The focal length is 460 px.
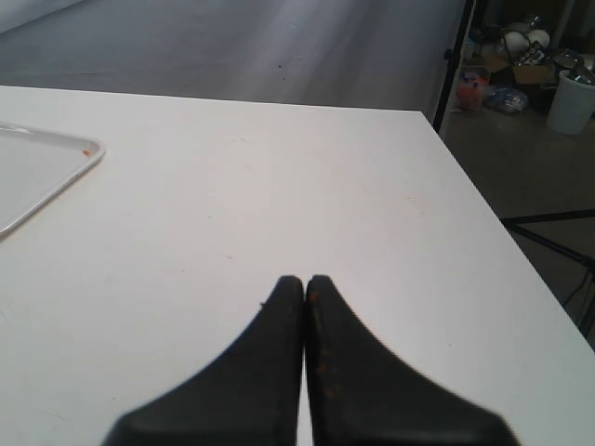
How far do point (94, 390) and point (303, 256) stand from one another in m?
0.19

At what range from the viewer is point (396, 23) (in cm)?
117.5

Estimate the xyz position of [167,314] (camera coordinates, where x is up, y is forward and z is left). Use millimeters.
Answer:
(-80, 336, 95)

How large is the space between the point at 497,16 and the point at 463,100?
3.919 ft

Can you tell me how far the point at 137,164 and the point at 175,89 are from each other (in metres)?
0.78

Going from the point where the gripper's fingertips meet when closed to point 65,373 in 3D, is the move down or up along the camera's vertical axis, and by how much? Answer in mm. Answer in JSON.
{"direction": "down", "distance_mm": 72}

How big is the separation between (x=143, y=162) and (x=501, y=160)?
1923mm

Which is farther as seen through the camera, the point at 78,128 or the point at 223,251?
the point at 78,128

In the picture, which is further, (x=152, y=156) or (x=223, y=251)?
(x=152, y=156)

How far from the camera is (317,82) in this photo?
4.091 feet

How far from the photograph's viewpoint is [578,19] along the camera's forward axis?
310.4 cm

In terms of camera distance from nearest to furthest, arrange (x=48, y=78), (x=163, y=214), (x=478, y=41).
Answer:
(x=163, y=214) → (x=48, y=78) → (x=478, y=41)

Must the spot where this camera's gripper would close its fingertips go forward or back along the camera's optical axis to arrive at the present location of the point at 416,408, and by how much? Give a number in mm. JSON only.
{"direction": "back", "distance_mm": 61}

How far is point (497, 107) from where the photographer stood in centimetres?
266.2

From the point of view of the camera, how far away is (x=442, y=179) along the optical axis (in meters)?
0.55

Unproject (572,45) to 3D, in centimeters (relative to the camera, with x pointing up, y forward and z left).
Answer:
(108.3, 315.1, -187.4)

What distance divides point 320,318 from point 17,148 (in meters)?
0.53

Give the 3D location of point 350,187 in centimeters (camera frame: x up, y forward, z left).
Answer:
(2.0, 51.2, -6.0)

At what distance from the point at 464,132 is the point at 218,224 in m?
2.14

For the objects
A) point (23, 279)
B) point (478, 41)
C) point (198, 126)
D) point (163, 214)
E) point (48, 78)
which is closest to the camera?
point (23, 279)

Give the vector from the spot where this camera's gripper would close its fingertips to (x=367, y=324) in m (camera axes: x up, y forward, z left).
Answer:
(-0.057, 0.227, -0.052)

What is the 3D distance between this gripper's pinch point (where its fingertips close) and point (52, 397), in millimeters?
229

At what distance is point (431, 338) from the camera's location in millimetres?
341

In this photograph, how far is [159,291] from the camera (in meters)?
0.35

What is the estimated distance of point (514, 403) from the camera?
303 millimetres

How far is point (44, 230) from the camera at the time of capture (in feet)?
1.31

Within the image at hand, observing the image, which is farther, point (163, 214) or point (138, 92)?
point (138, 92)
